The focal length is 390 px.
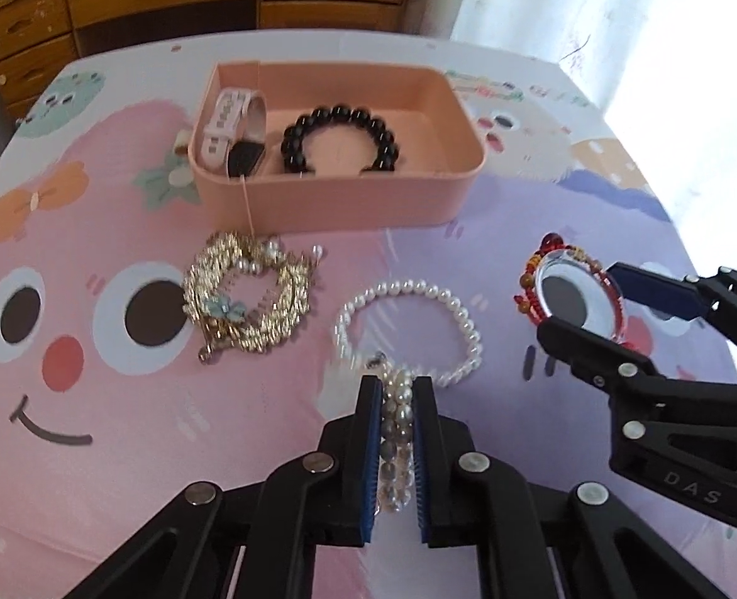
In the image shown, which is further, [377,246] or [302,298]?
[377,246]

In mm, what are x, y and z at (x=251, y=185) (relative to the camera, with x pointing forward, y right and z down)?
(184, -60, -57)

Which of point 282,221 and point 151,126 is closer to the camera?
point 282,221

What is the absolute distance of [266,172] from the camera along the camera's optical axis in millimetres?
246

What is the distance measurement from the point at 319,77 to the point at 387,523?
0.293 metres

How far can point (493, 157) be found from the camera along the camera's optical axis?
0.289 metres

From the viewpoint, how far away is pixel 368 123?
0.268 meters

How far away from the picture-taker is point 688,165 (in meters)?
0.256

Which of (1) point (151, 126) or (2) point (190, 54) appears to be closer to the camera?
(1) point (151, 126)

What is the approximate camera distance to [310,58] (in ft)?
1.078

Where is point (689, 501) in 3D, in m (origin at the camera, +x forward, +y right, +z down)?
(0.076, 0.097, 0.065)

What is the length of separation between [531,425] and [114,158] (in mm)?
343

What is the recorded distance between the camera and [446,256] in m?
0.235

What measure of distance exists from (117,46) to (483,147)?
981 mm

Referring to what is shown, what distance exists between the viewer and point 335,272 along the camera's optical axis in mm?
220

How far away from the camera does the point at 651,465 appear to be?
0.086 metres

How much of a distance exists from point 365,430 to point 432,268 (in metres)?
0.154

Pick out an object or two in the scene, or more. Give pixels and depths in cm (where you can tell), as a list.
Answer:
- gold hair comb (248, 299): 20.4 cm
- pearl strand (409, 327)
- pink tray (346, 195): 20.4 cm
